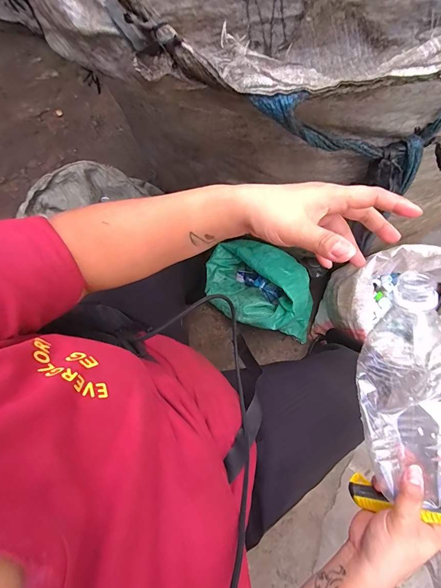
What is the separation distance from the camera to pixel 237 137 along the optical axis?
0.573 metres

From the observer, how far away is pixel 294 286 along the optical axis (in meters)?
0.818

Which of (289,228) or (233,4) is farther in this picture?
(233,4)

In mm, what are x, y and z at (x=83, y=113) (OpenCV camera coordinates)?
(-542, -731, 1354)

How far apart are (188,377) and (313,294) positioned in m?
0.637

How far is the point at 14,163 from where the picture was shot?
55.16 inches

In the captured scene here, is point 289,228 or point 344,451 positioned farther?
point 344,451

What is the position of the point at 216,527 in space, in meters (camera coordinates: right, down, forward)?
(-0.001, 0.186, 0.247)

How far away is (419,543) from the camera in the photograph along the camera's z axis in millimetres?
256

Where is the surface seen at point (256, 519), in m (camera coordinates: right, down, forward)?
(0.053, 0.309, 0.419)

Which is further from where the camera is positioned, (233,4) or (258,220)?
(233,4)

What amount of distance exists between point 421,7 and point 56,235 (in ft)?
1.655

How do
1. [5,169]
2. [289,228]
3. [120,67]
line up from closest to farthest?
[289,228]
[120,67]
[5,169]

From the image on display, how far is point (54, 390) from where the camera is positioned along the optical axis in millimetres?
214

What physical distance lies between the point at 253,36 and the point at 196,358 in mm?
458

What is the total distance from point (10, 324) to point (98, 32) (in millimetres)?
398

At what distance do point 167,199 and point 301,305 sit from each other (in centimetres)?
62.7

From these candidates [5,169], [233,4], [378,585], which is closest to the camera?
[378,585]

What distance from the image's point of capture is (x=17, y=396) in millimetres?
194

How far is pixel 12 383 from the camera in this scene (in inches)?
7.86

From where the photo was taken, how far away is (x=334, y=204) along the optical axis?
24.7cm

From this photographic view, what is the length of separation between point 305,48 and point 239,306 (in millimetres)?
600

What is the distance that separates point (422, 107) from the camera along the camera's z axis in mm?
442
